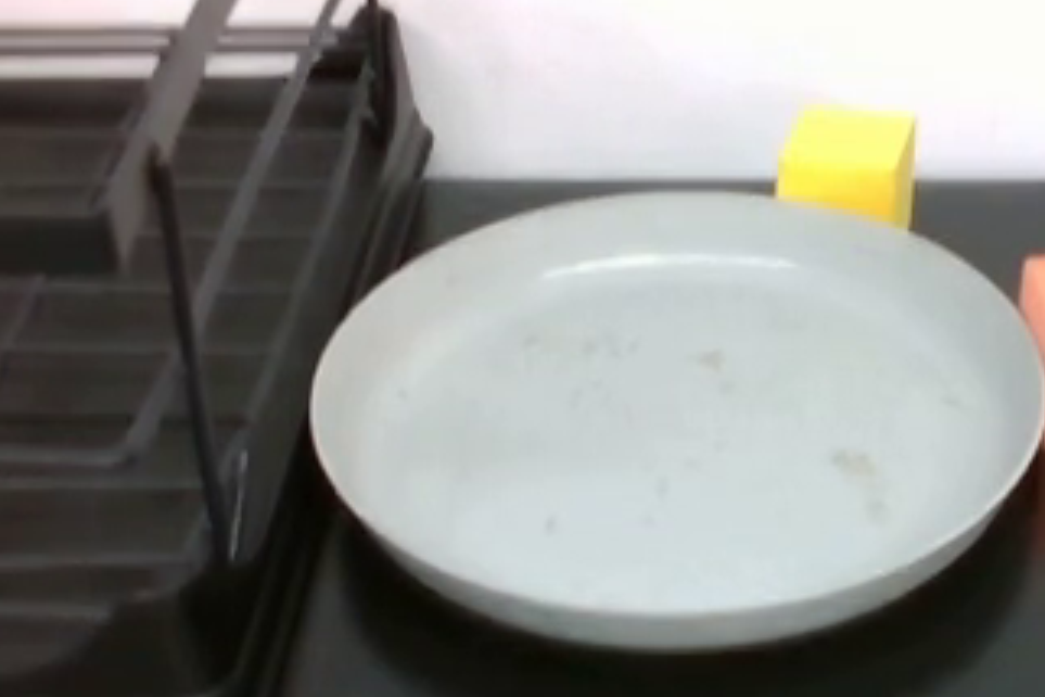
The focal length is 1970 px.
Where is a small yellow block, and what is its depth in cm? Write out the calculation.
Position in the image: (844, 157)
Endpoints: (783, 158), (909, 171)
Apparent size = √((909 − 783)² + (171 − 158)²) = 127 px
Actual size ≈ 3.7 cm
Distance = focal length × actual size ÷ apparent size = 1970 × 3.7 ÷ 127 = 57.4 cm
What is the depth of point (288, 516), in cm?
48.2
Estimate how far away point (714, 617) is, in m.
0.447
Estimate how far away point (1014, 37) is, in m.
0.630
